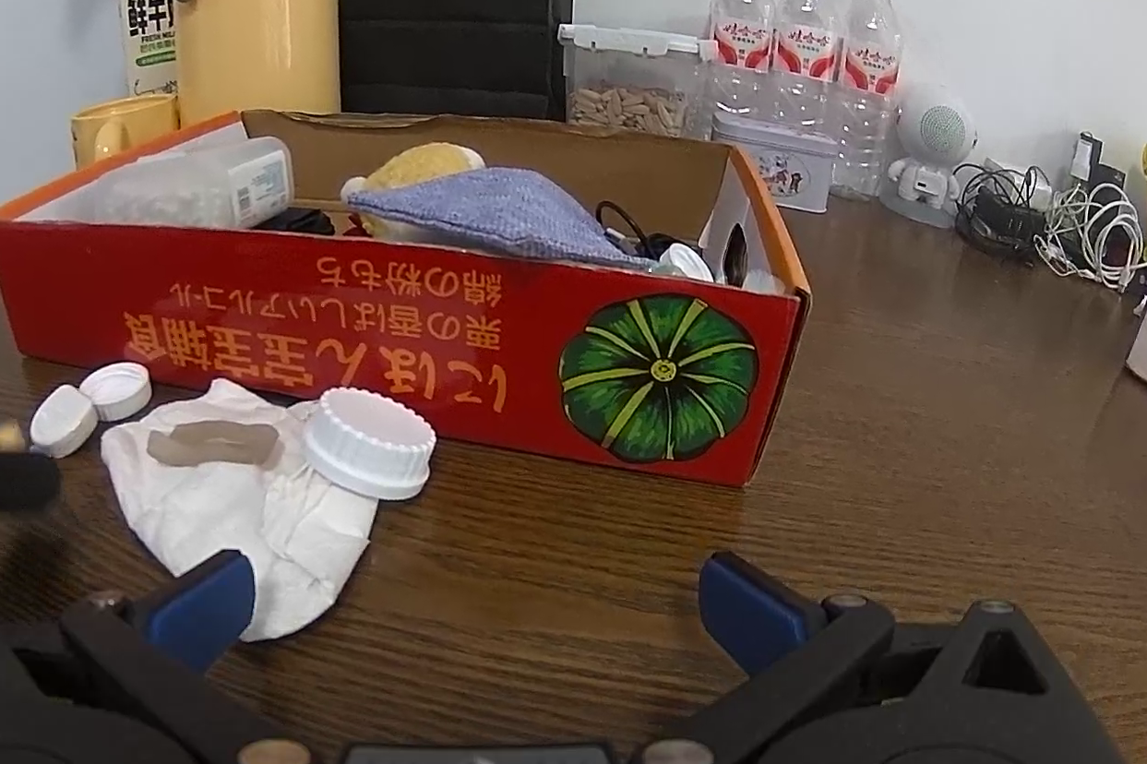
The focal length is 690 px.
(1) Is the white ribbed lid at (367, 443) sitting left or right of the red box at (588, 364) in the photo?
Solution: left
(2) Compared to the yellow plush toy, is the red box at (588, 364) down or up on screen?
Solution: down
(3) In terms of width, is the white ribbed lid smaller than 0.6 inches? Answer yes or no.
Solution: no
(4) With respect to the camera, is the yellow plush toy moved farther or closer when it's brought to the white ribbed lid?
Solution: closer
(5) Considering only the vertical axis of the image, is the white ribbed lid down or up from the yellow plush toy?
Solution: down
